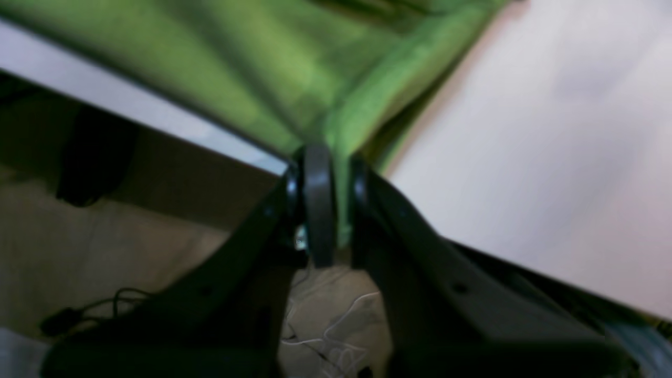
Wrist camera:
Q1. distance from camera to the spot at column 276, row 50? No need to be exact. Spell it out.
A1. ten centimetres

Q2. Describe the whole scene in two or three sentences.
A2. A dark gripper is at the edge of a white surface, with a piece of green fabric between its fingers. More of the fabric lies across the surface, and below the edge there is a dim floor area with some cables. The image is somewhat blurry.

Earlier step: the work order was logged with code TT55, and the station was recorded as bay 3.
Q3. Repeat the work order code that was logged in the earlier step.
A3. The code was TT55.

Q4. Do you think the T-shirt at column 294, row 67 or the spot at column 195, row 186 is closer to the camera?
A4. the T-shirt at column 294, row 67

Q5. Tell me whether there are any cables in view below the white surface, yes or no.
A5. Yes, there are cables.

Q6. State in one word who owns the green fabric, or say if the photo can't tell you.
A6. Unknown

